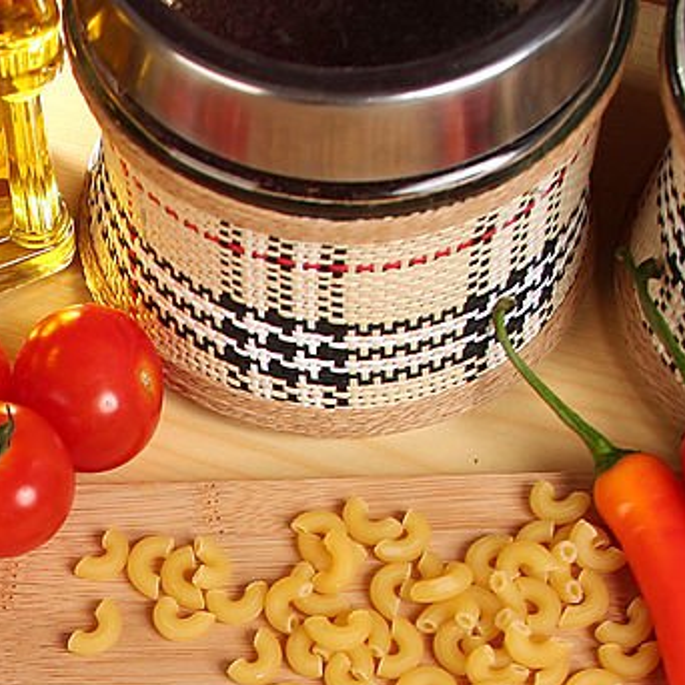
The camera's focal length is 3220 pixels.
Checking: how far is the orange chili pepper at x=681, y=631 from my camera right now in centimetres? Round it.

65 cm

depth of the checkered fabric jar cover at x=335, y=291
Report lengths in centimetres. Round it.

65 cm

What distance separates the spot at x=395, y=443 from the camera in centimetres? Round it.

70 cm

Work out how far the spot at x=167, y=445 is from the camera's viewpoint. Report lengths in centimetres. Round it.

71 cm

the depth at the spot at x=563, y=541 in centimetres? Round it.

67 cm

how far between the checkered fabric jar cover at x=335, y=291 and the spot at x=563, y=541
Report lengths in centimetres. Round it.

7 cm

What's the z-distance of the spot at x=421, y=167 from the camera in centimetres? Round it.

62 cm

